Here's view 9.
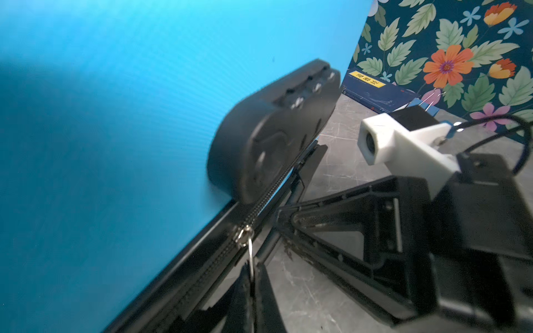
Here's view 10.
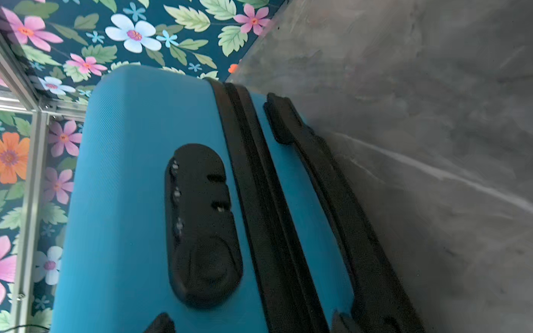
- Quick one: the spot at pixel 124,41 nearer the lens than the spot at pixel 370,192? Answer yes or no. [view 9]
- Yes.
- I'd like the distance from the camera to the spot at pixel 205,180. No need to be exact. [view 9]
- Approximately 0.06 metres.
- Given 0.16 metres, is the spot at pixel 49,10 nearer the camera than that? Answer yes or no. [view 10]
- No.
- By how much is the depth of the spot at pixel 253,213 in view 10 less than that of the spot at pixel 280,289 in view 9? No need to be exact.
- 0.04 metres.
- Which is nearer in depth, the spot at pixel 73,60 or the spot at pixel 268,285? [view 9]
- The spot at pixel 73,60.
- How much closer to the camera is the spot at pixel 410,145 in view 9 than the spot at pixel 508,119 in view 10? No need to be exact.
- 0.02 metres.
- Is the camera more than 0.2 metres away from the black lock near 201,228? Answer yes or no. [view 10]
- No.
